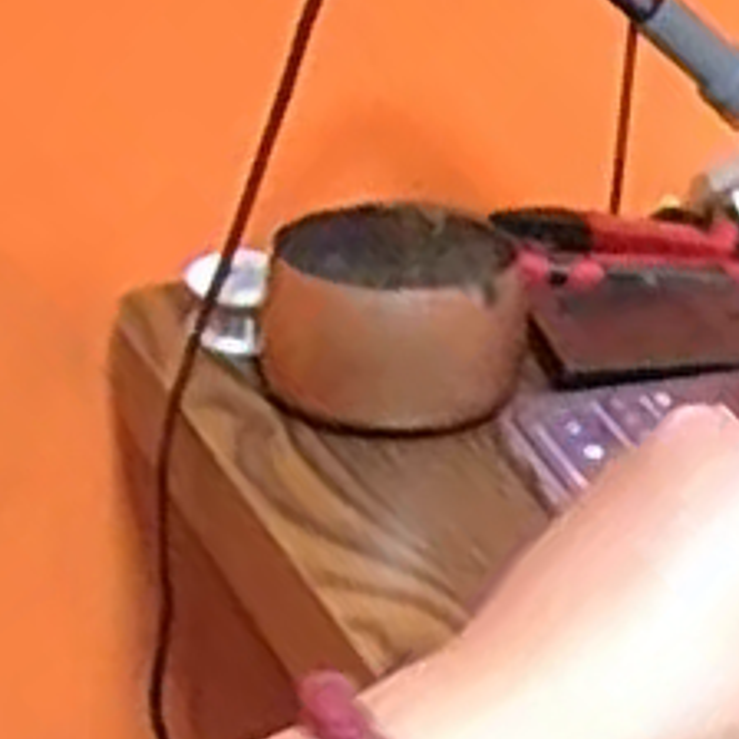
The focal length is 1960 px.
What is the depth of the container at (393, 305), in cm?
65.4
